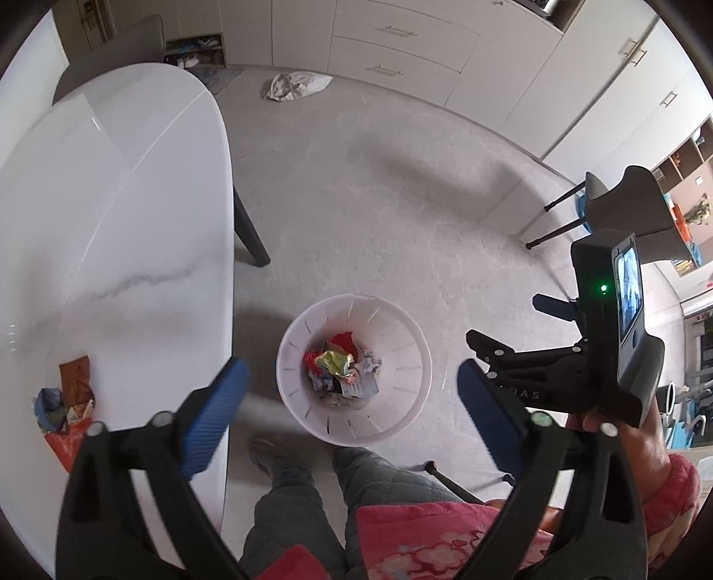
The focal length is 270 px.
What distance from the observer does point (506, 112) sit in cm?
125.6

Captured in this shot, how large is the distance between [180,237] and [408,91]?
176.0 cm

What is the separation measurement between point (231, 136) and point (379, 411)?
1402mm

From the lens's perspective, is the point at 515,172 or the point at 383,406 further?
the point at 515,172

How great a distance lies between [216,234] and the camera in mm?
222

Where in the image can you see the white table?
(112, 223)

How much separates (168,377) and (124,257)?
0.128m

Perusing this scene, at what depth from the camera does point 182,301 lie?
7.89 inches

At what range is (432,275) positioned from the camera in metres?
1.086

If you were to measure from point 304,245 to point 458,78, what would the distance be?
135.4 centimetres

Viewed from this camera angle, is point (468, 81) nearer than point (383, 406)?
No

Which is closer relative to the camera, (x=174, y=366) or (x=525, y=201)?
(x=174, y=366)

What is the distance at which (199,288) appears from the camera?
0.206m

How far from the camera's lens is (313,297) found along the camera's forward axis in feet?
3.257

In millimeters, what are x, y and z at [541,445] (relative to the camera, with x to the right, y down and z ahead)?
(59, 48, 60)

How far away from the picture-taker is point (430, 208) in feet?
3.893

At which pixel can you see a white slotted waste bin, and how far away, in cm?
[401,339], 51.2 cm

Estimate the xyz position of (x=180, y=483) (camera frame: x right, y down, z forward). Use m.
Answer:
(-0.045, 0.050, 0.048)

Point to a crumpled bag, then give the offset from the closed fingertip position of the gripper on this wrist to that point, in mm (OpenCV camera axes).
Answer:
(297, 85), offset (-316, -1231, 1125)

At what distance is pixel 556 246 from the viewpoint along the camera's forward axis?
1.282 meters
